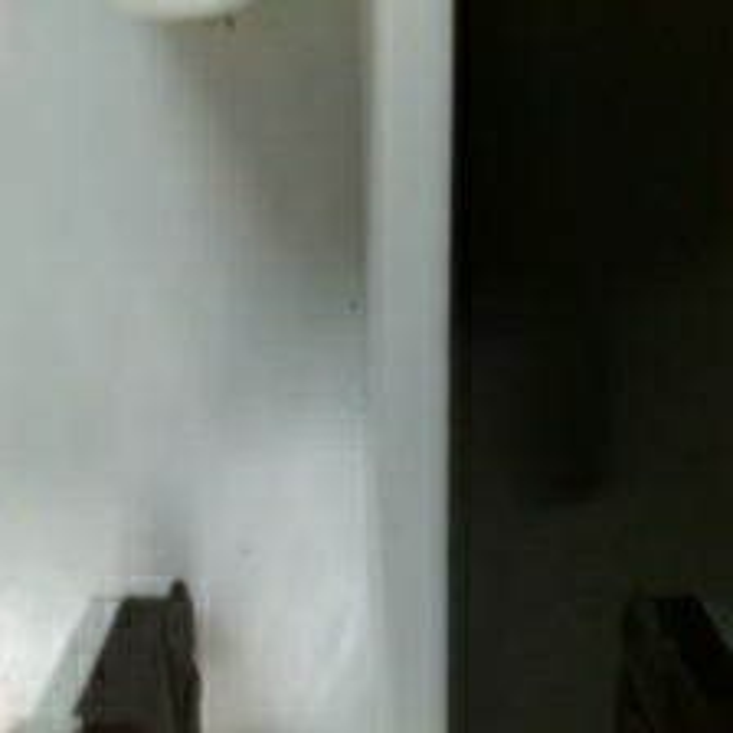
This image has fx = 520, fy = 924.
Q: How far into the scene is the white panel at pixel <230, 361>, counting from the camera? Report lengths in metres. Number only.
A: 0.082
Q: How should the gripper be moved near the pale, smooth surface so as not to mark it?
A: The gripper should be moved slowly and its fingertips kept from scraping along the surface.
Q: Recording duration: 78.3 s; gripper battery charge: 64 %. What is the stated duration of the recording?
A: The stated duration of the recording is 78.3 s.
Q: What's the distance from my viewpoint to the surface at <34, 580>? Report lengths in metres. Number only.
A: 0.083
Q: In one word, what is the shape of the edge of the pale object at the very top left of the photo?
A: Curved
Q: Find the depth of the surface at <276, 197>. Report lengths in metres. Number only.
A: 0.077
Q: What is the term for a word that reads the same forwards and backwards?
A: A palindrome
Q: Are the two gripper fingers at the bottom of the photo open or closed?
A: The two gripper fingers are open, with a wide gap between them.
